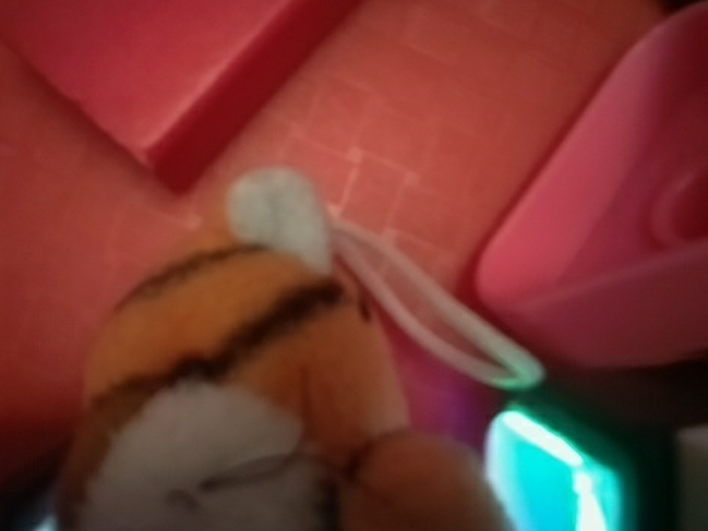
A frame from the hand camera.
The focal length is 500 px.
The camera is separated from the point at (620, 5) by 2.8 inches.
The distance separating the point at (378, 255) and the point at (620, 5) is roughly 2.0 inches.
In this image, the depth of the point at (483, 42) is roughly 2.7 inches.
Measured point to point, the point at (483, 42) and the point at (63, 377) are 2.8 inches apart.
